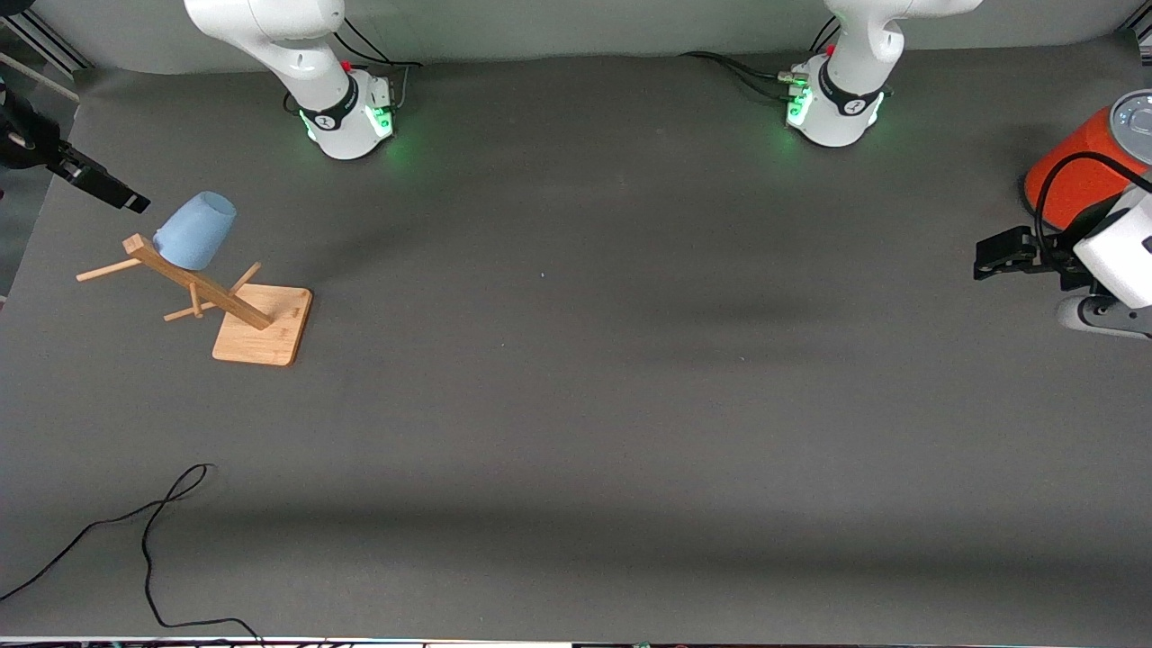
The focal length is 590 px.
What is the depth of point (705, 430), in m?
1.034
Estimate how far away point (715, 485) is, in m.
1.002
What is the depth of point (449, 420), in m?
1.061
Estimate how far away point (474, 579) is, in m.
0.969
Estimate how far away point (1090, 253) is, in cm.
44.6
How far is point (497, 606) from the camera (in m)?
0.953
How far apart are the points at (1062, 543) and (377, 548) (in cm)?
111.4
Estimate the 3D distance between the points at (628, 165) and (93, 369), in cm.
112.3
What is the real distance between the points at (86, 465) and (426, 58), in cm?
106.8
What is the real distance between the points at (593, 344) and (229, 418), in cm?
68.1
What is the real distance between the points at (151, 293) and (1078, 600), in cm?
172.7
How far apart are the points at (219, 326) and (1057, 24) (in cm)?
183.9
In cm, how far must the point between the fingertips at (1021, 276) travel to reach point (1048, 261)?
8.6
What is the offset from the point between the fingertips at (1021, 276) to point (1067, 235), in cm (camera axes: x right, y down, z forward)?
-4.2, -2.8, -11.0
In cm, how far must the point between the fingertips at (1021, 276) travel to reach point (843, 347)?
44.9
